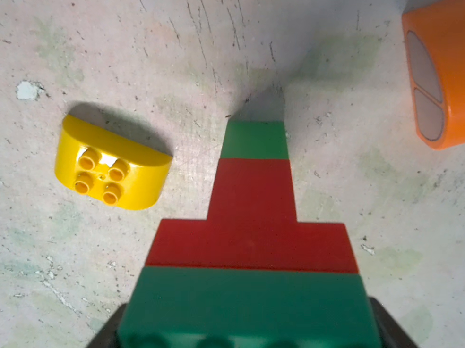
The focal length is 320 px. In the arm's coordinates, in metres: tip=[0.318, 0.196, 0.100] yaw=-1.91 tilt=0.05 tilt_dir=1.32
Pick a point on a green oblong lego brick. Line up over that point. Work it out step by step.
Green oblong lego brick: at (253, 140)
Spot straight below the gripper: (249, 147)
Error right in the picture ≈ 0.001 m
Error up in the picture ≈ 0.017 m
Picture right, in the arm's axes = (cos(yaw), sin(yaw)) = (cos(-1.91), sin(-1.91)) = (-0.333, -0.943)
Picture up, in the arm's axes = (-sin(yaw), cos(yaw)) = (0.943, -0.333)
Move = error right × picture right + error up × picture up = 0.001 × (-0.333, -0.943) + 0.017 × (0.943, -0.333) = (0.016, -0.007) m
New position = tip + move = (0.318, 0.196) + (0.016, -0.007) = (0.334, 0.189) m
Length of the move = √(0.016² + (-0.007)²) = 0.017 m
Lined up already (within 0.02 m)? 0.017 < 0.02, so yes
